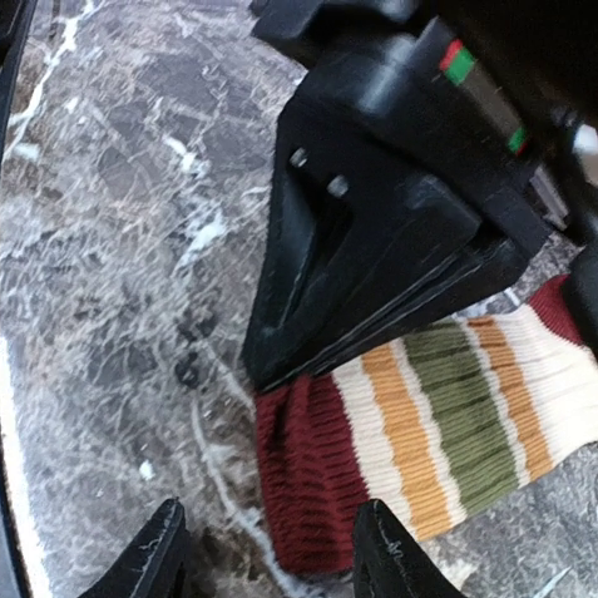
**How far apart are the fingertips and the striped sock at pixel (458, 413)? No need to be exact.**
3 in

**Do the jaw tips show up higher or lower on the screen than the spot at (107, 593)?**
higher

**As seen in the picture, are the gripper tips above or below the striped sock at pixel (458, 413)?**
below

